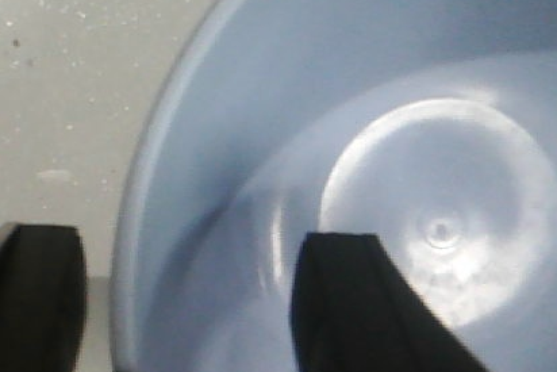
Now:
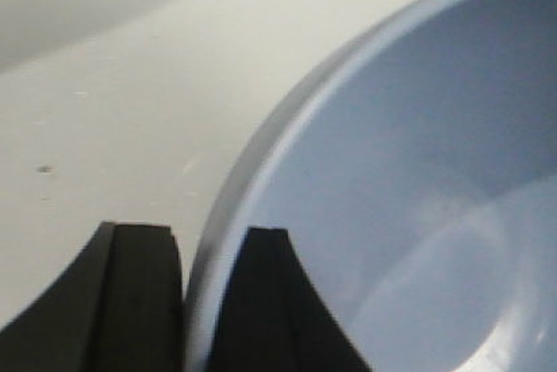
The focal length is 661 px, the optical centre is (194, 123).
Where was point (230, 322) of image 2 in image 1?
on the gripper
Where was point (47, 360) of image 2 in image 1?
on the gripper
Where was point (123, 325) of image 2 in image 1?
on the gripper
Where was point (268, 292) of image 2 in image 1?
on the gripper
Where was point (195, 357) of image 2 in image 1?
moved
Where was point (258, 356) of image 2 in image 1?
on the gripper
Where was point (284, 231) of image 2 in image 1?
on the gripper
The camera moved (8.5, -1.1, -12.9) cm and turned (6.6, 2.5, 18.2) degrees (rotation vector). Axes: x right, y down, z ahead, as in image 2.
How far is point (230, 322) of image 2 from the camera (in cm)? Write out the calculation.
Same point in image 1: it moves with the camera, so can't triangulate
Depth by eye ≈ 8.8 cm
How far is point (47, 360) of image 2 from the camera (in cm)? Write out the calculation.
Same point in image 1: it moves with the camera, so can't triangulate
Depth by eye ≈ 7.5 cm
